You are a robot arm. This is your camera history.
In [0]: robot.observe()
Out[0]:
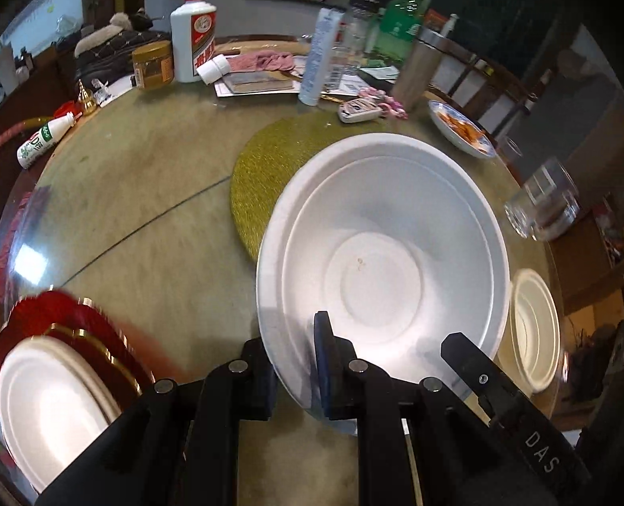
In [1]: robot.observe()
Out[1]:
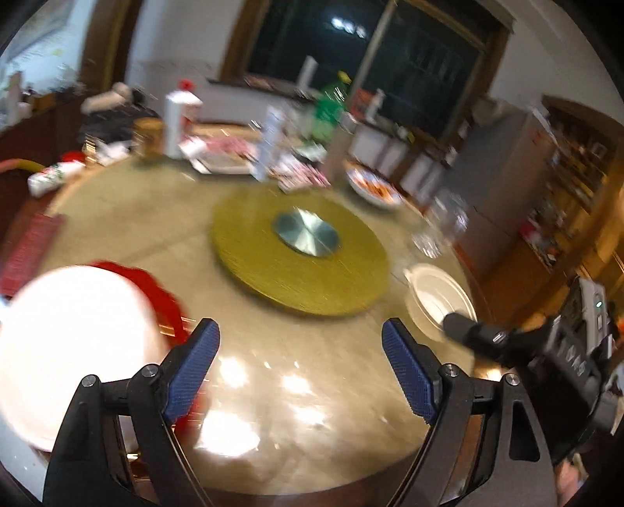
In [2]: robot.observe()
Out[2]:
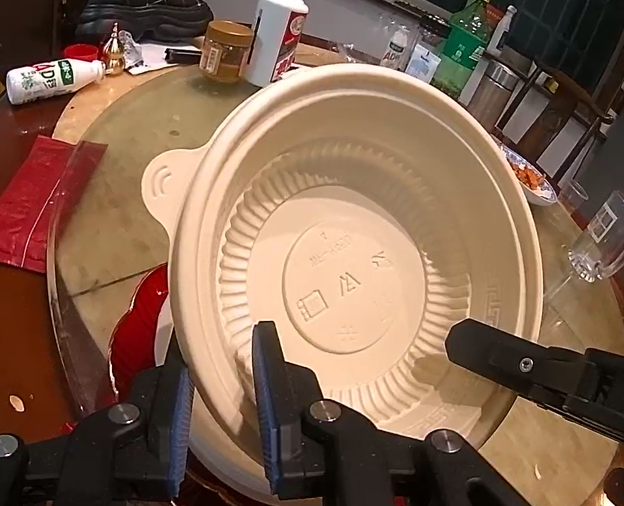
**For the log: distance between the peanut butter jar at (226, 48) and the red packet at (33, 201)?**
35.6 centimeters.

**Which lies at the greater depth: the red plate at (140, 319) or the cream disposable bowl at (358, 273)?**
The red plate.

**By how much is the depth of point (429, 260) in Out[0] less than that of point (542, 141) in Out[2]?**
124.9 centimeters.

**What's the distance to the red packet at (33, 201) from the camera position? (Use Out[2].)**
29.3 centimeters.

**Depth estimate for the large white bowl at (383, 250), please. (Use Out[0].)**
15.8 centimeters.

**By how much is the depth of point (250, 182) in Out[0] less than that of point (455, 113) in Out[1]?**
118.0 centimeters.

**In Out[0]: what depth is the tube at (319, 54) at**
25.4 centimeters.

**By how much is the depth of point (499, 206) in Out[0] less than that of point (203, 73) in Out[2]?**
16.1 centimeters.

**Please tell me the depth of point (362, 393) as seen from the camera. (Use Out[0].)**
6.7 centimeters.

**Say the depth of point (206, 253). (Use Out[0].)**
21.9 centimeters.

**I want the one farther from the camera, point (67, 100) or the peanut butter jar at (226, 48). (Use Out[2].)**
The peanut butter jar at (226, 48).

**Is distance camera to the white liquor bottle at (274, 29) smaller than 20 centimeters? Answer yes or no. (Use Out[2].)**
No.

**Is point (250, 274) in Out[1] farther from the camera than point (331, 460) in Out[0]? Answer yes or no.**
Yes.

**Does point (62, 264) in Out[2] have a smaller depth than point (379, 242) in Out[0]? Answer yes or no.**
No.

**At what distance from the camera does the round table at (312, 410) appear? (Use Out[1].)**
22.8 centimeters.

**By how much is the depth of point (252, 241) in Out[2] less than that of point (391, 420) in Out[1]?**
9.1 centimeters.

